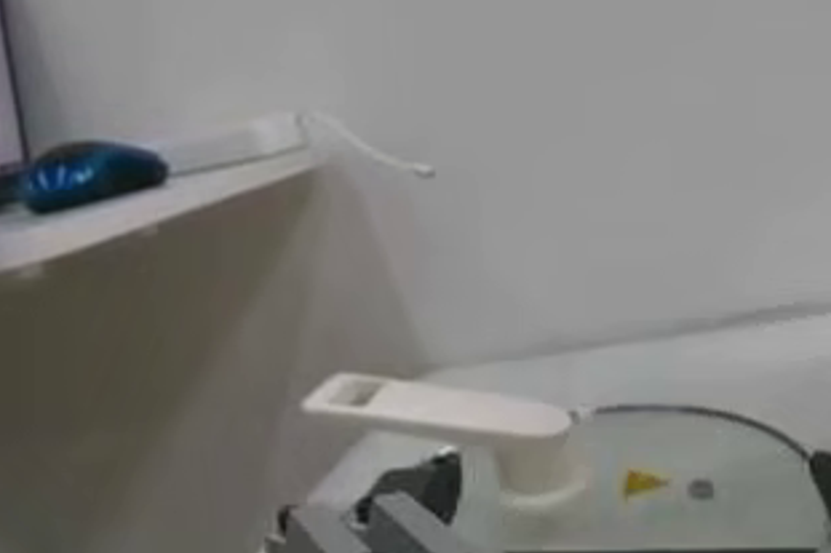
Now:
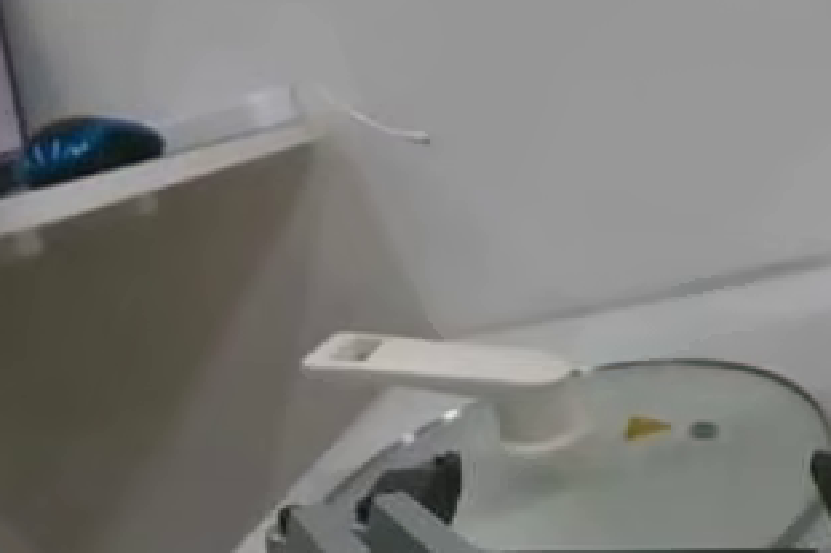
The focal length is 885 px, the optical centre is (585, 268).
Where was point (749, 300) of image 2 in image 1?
[747, 344]
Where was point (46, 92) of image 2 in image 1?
[48, 104]
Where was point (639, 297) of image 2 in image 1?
[637, 335]
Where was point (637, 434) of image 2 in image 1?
[634, 490]
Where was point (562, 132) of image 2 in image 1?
[566, 168]
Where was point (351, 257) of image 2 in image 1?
[349, 283]
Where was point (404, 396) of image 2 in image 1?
[404, 438]
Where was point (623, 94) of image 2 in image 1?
[628, 134]
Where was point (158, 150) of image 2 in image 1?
[162, 177]
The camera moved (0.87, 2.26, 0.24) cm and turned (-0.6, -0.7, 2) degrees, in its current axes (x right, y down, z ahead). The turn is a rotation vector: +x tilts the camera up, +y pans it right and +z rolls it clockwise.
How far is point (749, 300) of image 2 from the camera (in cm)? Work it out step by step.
In image 1: (747, 344)
Lens distortion: small
Without the rotation = (747, 344) rotated by (0.6, 0.7, -2) degrees = (760, 329)
Parallax in y = 329 - 300 = 29 px
Pixels from centre = 329 - 268 = 61 px
Depth = (focal length * move down - pixels from centre * move ahead) / parallax = (885 * 2.26 - 61 * 0.24) / 29 = (2000.1 - 14.64) / 29 = 1985.46 / 29 = 68.5 cm
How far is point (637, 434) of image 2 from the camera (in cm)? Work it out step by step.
In image 1: (634, 490)
Lens distortion: small
Without the rotation = (634, 490) rotated by (0.6, 0.7, -2) degrees = (652, 478)
Parallax in y = 478 - 434 = 44 px
Pixels from centre = 478 - 268 = 210 px
Depth = (focal length * move down - pixels from centre * move ahead) / parallax = (885 * 2.26 - 210 * 0.24) / 44 = (2000.1 - 50.4) / 44 = 1949.7 / 44 = 44.3 cm
